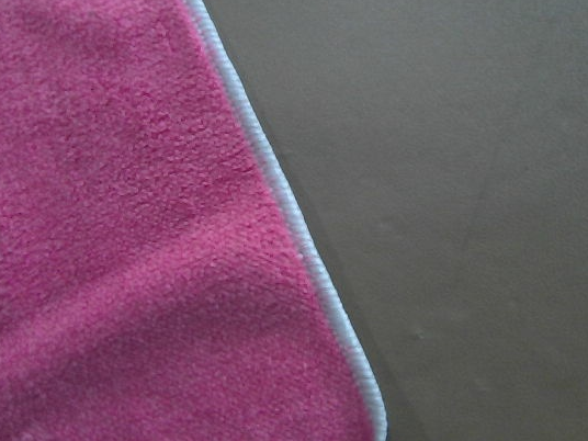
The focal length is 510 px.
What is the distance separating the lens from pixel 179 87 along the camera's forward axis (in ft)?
0.58

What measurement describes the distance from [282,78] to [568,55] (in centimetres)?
9.2

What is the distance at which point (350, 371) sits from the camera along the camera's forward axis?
0.532ft

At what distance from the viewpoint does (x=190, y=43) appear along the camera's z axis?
178mm

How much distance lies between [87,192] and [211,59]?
0.212 ft

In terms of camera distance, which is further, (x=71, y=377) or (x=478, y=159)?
(x=71, y=377)

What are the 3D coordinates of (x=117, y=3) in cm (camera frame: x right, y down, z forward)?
(-6.4, -7.9, 18.4)

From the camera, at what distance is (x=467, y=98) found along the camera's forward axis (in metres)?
0.16

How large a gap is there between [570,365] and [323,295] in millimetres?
77

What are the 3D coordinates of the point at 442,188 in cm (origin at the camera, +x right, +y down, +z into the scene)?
(4.8, -1.0, 16.1)

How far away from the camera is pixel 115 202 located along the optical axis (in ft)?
0.59

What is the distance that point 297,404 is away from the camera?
164 millimetres

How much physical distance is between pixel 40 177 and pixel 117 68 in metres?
0.05

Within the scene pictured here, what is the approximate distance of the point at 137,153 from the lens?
0.18 meters

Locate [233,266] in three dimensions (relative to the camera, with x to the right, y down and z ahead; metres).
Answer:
(-0.020, 0.015, 0.169)

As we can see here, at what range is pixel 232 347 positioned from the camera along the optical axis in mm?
170

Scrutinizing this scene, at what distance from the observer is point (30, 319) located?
7.28 inches

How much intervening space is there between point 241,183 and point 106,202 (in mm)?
50
